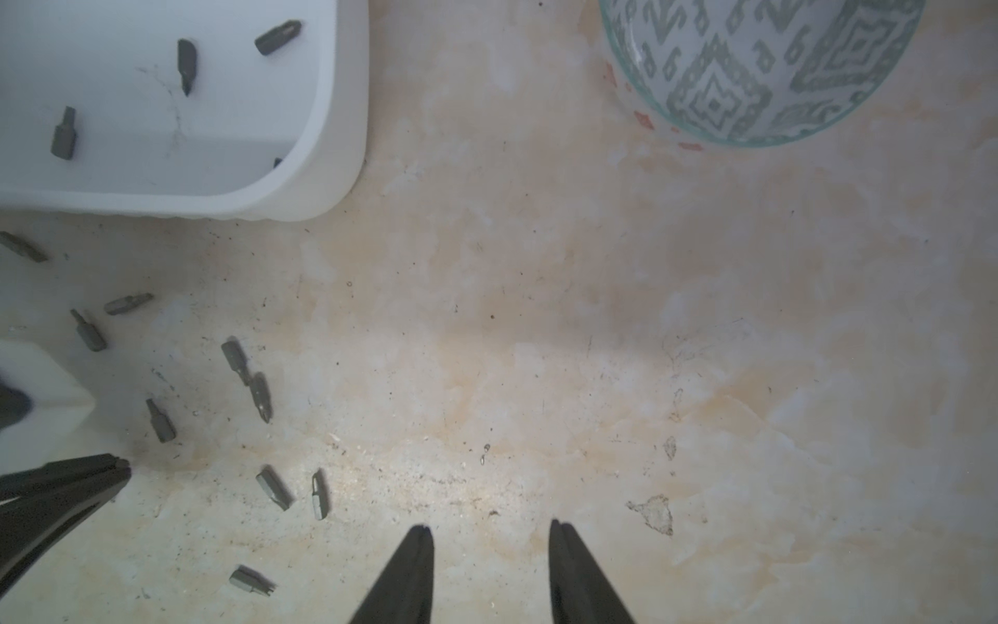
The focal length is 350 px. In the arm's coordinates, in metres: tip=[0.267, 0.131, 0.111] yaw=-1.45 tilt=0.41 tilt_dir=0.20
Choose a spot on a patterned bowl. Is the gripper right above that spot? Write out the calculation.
Patterned bowl: pixel (743, 72)
Spot straight below the gripper: (501, 413)
Offset right in the image ~ 0.114 m
Offset up in the image ~ 0.160 m
Image right, in the arm's axes = (cos(yaw), sin(yaw)) = (cos(-1.45), sin(-1.45)) = (0.121, -0.993)
Image up, in the arm's axes = (-sin(yaw), cos(yaw)) = (0.993, 0.121)
Move = offset right * image right + offset up * image up = 0.114 * (0.121, -0.993) + 0.160 * (0.993, 0.121) = (0.173, -0.094) m
New position = tip + move = (0.267, 0.131) + (0.173, -0.094) = (0.440, 0.037) m
Distance to move = sqrt(0.173**2 + (-0.094)**2) = 0.197 m
Lined up (within 0.02 m)? 0.197 >= 0.02, so no
